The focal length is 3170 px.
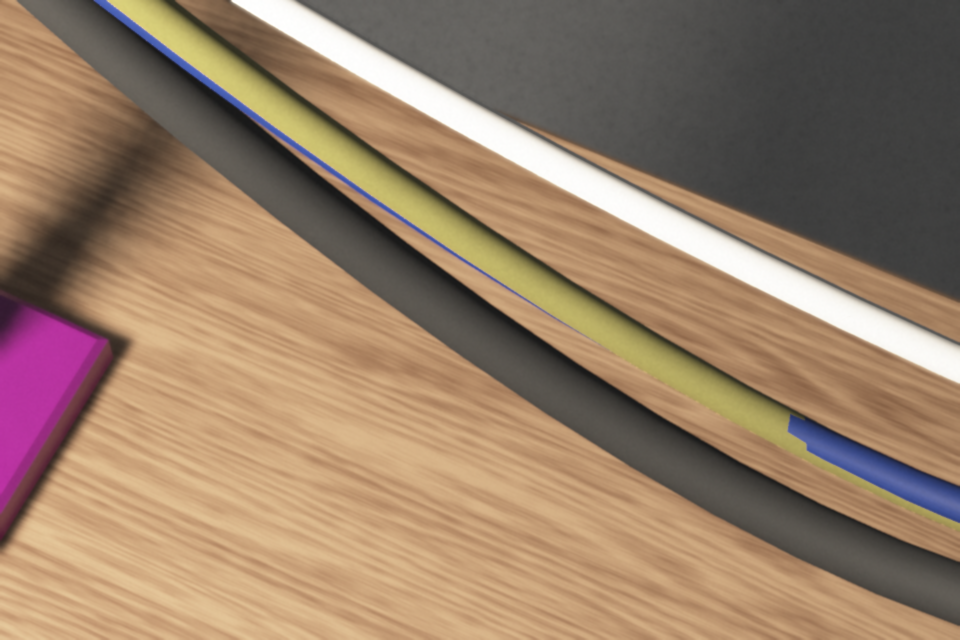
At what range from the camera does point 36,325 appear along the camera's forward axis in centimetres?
82.8

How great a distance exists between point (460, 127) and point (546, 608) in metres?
0.28

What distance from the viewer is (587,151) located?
0.86 m

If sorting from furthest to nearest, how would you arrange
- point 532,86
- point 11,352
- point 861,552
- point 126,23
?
point 532,86 > point 11,352 > point 861,552 > point 126,23

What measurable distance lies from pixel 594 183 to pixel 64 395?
1.011 ft

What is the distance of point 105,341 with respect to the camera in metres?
0.83

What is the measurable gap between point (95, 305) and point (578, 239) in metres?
0.13

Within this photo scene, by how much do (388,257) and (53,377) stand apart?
0.761ft

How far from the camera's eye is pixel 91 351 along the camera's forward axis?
0.82 m

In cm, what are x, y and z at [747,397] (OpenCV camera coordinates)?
(5.0, 1.4, 58.9)

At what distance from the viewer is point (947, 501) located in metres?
0.58

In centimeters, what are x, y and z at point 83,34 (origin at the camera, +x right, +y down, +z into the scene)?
(-7.3, -5.2, 58.2)

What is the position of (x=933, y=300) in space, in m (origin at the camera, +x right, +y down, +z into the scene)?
(0.121, -0.005, 0.844)

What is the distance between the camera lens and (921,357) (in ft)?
1.76

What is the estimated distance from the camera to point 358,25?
1.87m

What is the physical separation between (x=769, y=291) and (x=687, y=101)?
131.3cm

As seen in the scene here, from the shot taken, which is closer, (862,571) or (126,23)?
(126,23)

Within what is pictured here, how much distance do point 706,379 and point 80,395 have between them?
10.97 inches

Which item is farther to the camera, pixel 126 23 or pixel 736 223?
pixel 736 223

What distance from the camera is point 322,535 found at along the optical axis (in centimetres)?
81.7

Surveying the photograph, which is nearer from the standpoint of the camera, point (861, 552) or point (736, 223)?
point (861, 552)

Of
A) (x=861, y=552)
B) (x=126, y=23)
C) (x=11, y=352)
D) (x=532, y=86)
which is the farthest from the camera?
(x=532, y=86)

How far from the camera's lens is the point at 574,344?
840 mm
